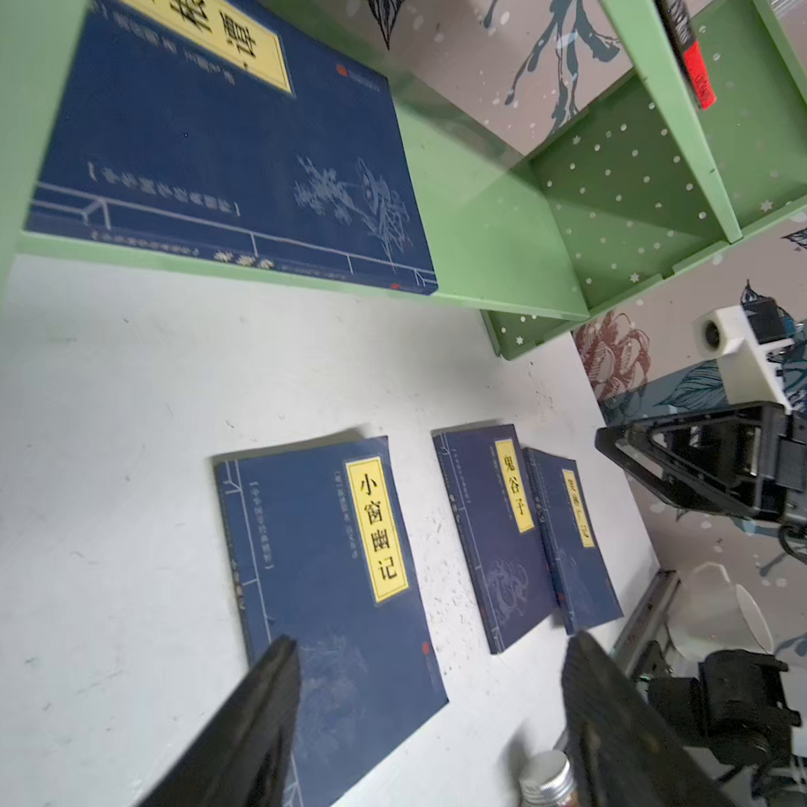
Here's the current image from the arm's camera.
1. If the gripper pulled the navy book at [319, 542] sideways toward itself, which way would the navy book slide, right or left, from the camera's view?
Right
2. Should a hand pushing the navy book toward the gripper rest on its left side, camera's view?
Yes
